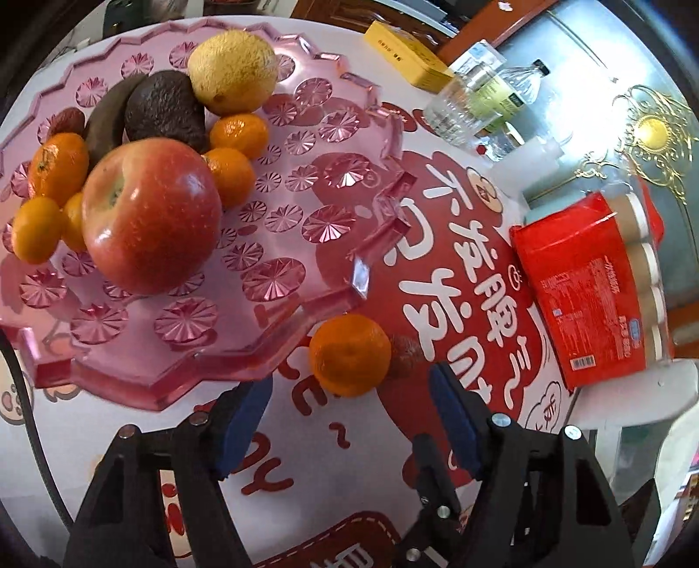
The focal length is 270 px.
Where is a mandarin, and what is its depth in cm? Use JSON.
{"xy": [350, 355], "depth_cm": 13.7}
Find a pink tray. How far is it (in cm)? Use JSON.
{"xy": [245, 367], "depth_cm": 7.9}
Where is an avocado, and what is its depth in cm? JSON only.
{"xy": [168, 109], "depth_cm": 10.2}
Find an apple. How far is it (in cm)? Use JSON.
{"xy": [151, 216], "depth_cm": 7.0}
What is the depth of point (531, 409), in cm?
26.1
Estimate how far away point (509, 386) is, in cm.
24.7
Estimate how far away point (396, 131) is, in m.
0.15
